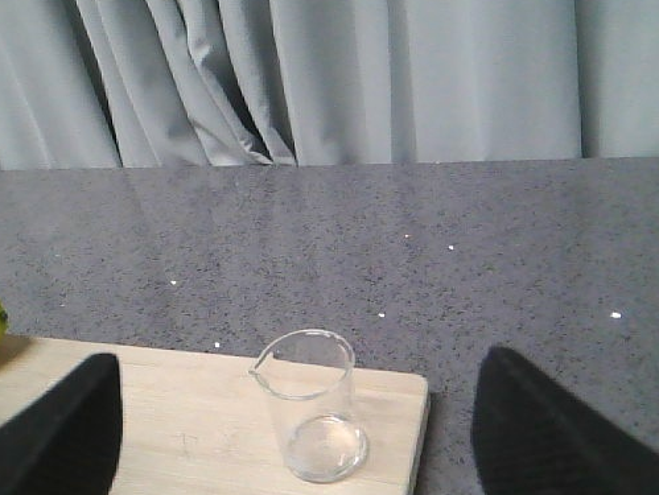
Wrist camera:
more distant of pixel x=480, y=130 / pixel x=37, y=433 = Pixel x=480, y=130
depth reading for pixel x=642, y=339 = 41.3 centimetres
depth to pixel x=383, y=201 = 61.8 centimetres
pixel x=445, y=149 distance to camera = 68.0 centimetres
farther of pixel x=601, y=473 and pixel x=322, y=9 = Pixel x=322, y=9
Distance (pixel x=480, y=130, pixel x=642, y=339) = 29.5 centimetres
